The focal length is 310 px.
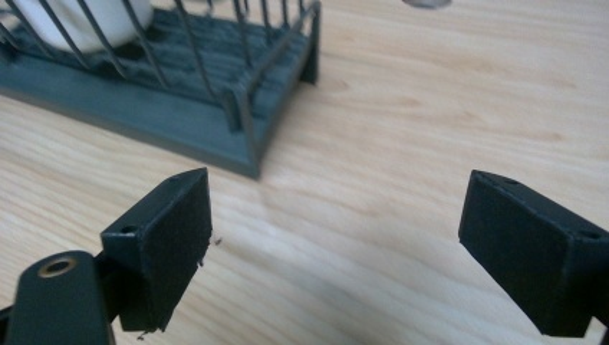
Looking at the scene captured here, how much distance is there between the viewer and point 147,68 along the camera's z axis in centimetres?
19.7

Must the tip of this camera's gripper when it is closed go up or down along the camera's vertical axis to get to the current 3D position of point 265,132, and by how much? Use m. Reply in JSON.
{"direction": "up", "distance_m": 0.030}

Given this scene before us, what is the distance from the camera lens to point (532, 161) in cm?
17.8

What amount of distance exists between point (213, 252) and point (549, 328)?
0.126 meters

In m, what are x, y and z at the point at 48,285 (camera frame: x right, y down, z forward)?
(-0.044, 0.019, 0.053)

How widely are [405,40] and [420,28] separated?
27mm

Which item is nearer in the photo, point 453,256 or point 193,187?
point 193,187

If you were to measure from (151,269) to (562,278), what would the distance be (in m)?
0.085

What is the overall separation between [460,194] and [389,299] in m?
0.071

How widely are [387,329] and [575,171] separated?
0.466 ft

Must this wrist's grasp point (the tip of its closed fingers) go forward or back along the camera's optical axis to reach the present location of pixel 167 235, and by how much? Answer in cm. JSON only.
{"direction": "back", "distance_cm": 4.2}

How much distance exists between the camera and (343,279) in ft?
0.457

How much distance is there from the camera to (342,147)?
18.8 centimetres

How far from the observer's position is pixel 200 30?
20.0cm

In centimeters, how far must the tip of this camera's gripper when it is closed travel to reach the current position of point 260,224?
5.7

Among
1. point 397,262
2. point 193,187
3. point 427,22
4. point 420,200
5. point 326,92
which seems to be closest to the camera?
point 193,187

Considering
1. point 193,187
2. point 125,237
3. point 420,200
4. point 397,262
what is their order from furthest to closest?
point 420,200 > point 397,262 > point 193,187 > point 125,237

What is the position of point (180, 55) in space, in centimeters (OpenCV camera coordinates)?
(-7.8, -7.5, 19.7)

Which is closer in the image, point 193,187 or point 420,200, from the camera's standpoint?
point 193,187

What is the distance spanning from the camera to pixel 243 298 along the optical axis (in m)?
0.135

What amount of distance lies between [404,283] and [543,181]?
0.336ft

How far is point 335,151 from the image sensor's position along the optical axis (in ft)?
0.611

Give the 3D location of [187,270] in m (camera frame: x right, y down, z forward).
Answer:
(-0.030, 0.025, 0.080)

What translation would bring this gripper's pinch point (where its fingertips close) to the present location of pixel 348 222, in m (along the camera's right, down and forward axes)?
(0.014, 0.016, 0.045)

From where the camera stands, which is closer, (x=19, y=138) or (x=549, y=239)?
(x=549, y=239)

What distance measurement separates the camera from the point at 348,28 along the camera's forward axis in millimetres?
276

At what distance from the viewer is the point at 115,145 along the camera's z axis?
0.636ft
